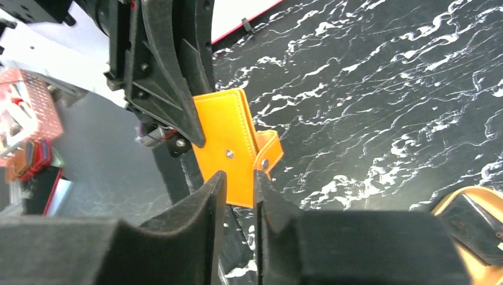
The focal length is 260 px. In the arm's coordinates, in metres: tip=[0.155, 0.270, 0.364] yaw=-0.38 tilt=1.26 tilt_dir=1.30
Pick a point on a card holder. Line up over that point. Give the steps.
Card holder: pixel (241, 149)
Where the gripper would land: (310, 222)
Error right in the picture ≈ -0.016 m
Error up in the picture ≈ 0.034 m
Picture right, in the arm's axes = (cos(yaw), sin(yaw)) = (cos(-0.38), sin(-0.38)) = (0.929, -0.371)
Picture up, in the arm's axes = (-sin(yaw), cos(yaw)) = (0.371, 0.929)
Move = error right × picture right + error up × picture up = -0.016 × (0.929, -0.371) + 0.034 × (0.371, 0.929) = (-0.002, 0.038) m
New position = tip + move = (0.155, 0.270) + (-0.002, 0.038) = (0.153, 0.308) m
Length of the move = √((-0.002)² + 0.038²) = 0.038 m
Lined up already (within 0.02 m)? 0.038 ≥ 0.02, so no
